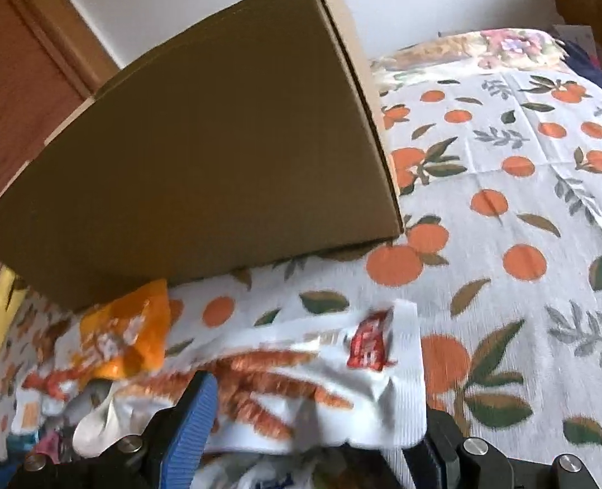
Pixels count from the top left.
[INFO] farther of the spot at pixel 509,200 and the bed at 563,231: The spot at pixel 509,200.
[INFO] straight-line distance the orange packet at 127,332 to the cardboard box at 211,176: 0.11 m.
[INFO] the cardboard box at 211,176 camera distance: 0.14 m.
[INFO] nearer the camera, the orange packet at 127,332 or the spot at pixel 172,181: The spot at pixel 172,181.
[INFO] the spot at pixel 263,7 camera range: 0.09 m.
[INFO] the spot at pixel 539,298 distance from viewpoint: 0.12 m.
